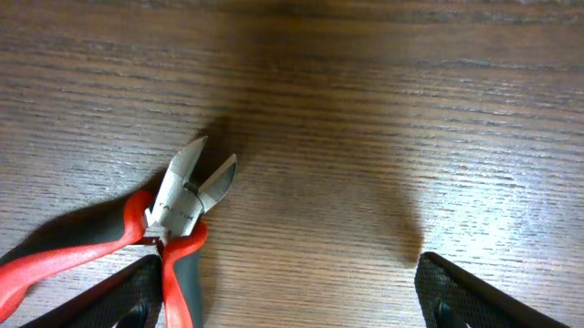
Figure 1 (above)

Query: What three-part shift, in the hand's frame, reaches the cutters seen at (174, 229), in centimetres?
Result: It needs 3.5 cm to the left, 1.6 cm up and 0.0 cm forward.
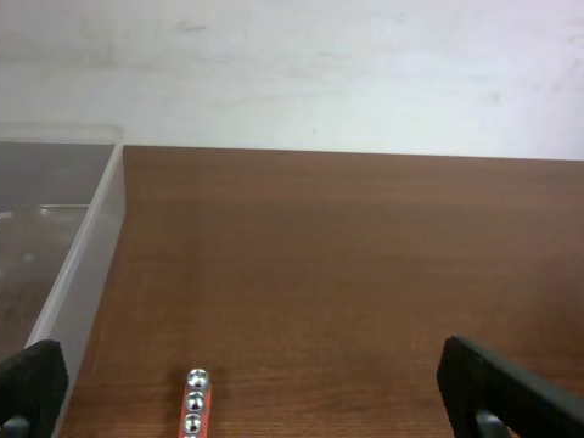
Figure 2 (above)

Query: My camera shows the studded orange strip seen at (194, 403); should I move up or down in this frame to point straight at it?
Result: Should be down.
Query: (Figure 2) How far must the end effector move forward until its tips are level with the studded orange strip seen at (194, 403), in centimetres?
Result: About 11.0 cm along the axis.
